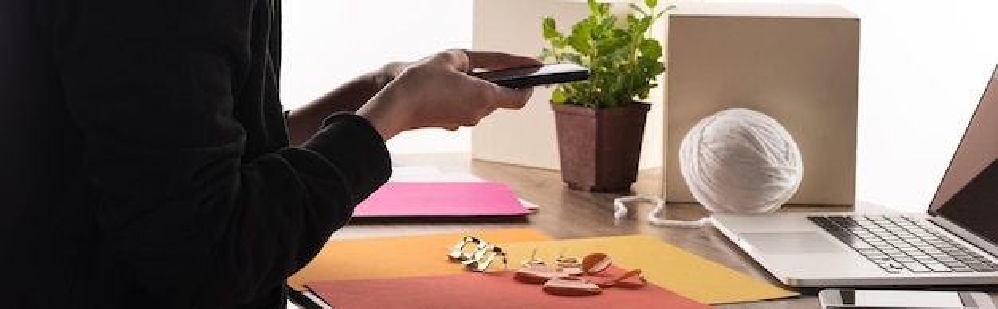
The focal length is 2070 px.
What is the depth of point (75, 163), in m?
1.188
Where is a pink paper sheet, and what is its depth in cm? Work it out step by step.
Location: (440, 199)
Endpoints: (354, 209), (518, 199)
Apparent span = √((518 − 354)² + (209 − 199)²) = 164 px
Real span ≈ 14.3 cm
Distance = focal length × real span / apparent span = 2070 × 14.3 / 164 = 180.5 cm
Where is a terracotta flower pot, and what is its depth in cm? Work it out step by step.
Location: (600, 145)
Endpoints: (561, 169), (649, 109)
Apparent span = √((649 − 561)² + (169 − 109)²) = 107 px
Real span ≈ 9.6 cm
Distance = focal length × real span / apparent span = 2070 × 9.6 / 107 = 185.7 cm
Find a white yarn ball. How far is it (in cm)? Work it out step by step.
Location: (740, 163)
Endpoints: (679, 150), (802, 174)
Apparent span = √((802 − 679)² + (174 − 150)²) = 125 px
Real span ≈ 10.4 cm
Distance = focal length × real span / apparent span = 2070 × 10.4 / 125 = 172.2 cm
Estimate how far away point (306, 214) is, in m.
1.238
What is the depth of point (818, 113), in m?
1.821
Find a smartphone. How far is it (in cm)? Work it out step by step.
Location: (534, 75)
Endpoints: (472, 75), (589, 72)
Apparent span = √((589 − 472)² + (75 − 72)²) = 117 px
Real span ≈ 8.4 cm
Distance = focal length × real span / apparent span = 2070 × 8.4 / 117 = 148.6 cm
